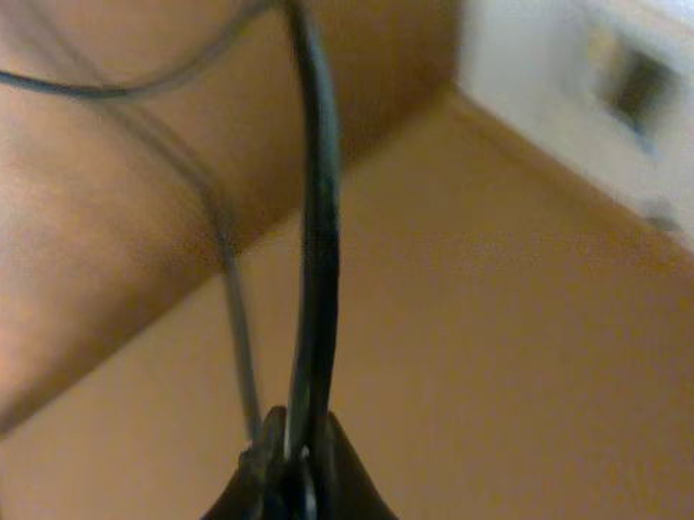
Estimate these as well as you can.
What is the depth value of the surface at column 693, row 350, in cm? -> 50.1 cm
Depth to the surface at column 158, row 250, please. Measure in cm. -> 52.9 cm
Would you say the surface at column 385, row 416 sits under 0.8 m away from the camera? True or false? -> True
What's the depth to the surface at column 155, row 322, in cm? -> 61.2 cm
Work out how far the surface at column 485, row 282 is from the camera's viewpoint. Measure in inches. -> 22.6 in
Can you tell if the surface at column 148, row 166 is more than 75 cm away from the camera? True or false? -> False
